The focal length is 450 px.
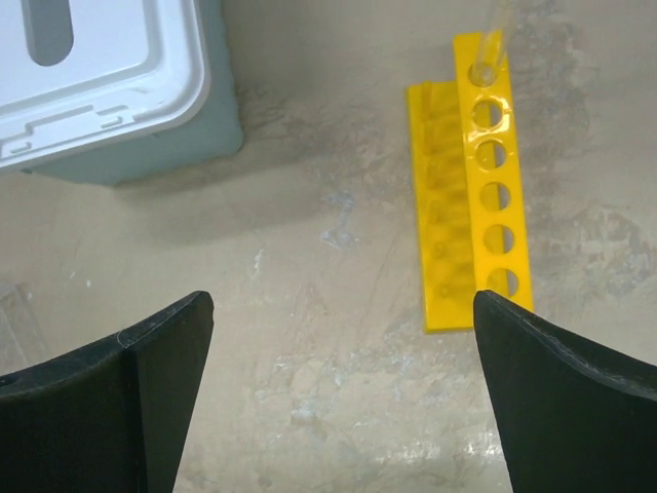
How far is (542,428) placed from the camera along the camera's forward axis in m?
0.095

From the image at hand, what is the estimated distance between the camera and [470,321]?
385 millimetres

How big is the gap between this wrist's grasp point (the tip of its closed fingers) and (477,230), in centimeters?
20.1

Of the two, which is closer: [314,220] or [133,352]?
[133,352]

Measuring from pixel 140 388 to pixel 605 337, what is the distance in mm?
401

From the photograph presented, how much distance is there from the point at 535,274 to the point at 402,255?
12.1cm

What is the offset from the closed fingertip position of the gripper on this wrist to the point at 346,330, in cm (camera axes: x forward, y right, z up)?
(27.1, 1.3, -6.1)

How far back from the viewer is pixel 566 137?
0.403 meters

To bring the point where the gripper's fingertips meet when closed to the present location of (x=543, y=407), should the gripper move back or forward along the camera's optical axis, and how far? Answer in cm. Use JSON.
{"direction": "back", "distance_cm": 5.5}

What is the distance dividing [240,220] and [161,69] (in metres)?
0.173

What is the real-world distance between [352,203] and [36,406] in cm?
37.9

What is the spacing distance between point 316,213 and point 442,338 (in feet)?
0.553

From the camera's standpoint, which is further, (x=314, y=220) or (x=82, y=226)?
(x=82, y=226)

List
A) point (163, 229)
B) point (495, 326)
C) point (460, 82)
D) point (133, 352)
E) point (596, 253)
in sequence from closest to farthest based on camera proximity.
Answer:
1. point (133, 352)
2. point (495, 326)
3. point (460, 82)
4. point (596, 253)
5. point (163, 229)

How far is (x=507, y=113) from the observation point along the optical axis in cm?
32.7

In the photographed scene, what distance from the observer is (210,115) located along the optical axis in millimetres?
382

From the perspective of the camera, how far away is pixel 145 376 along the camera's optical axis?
10.1 centimetres

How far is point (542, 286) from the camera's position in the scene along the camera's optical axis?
0.392 meters

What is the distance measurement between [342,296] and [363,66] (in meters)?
0.231

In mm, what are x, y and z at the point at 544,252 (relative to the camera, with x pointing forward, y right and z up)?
(395, 196, -5)

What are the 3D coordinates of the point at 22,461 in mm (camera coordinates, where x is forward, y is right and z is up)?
(64, -44, -31)

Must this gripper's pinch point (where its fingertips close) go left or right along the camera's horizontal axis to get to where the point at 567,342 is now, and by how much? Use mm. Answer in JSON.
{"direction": "right", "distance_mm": 47}

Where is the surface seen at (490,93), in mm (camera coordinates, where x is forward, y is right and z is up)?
(331, 122, 114)

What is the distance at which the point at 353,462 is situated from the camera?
40.5cm

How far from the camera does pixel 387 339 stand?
41.2 centimetres

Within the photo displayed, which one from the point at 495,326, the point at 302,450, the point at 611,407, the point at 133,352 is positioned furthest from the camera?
the point at 302,450

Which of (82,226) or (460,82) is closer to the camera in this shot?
(460,82)
